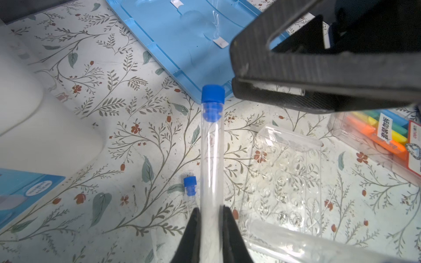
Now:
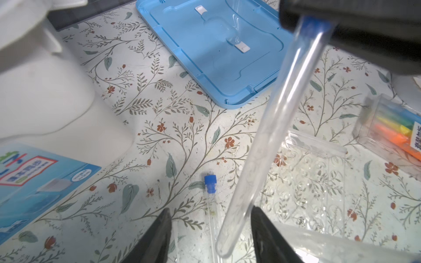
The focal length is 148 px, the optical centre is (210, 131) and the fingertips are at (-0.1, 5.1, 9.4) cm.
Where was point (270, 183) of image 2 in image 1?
[251, 181]
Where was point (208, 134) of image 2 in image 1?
[187, 134]
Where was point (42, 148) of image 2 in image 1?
out of view
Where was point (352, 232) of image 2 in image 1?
[329, 222]
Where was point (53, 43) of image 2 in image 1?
out of view
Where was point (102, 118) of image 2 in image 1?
[58, 121]
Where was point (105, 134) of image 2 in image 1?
[64, 140]
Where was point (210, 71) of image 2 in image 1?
[187, 67]
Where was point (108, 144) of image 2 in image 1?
[70, 151]
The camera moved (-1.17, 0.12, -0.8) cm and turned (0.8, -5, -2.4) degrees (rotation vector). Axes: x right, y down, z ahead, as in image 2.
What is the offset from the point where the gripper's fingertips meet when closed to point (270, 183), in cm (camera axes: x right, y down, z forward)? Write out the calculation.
In image 1: (251, 181)
Lens distortion: small
With the camera's turn undone = (251, 181) rotated by (-0.8, 5, 2.4) degrees = (263, 187)
Parallax in x = 263 - 270 = -7 px, too small to triangulate
Depth by eye ≈ 20.0 cm
Right of the camera ≈ 8.1 cm
Down from the camera ≈ 6.6 cm
From the fingertips = (right, down, depth) - fingertips = (8.1, 6.6, 20.0) - (-0.1, 5.1, 9.4) = (8.2, 1.5, 10.6) cm
Would the fingertips close on that exact spot? no
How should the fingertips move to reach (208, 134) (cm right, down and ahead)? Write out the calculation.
In image 1: (187, 134)
Lens distortion: small
With the camera's turn undone = (187, 134) rotated by (-0.8, 5, 2.4) degrees = (200, 135)
Parallax in x = 200 - 208 = -8 px, too small to triangulate
Depth by eye ≈ 22.5 cm
Right of the camera = (x - centre x) × depth / focal length = (208 - 210) × 22.5 / 148 = -0.3 cm
Down from the camera = (y - centre y) × depth / focal length = (134 - 131) × 22.5 / 148 = 0.5 cm
From the fingertips = (right, down, depth) - fingertips = (-0.3, 0.5, 22.5) - (-0.1, 5.1, 9.4) = (-0.2, -4.6, 13.1) cm
Would the fingertips close on that exact spot? no
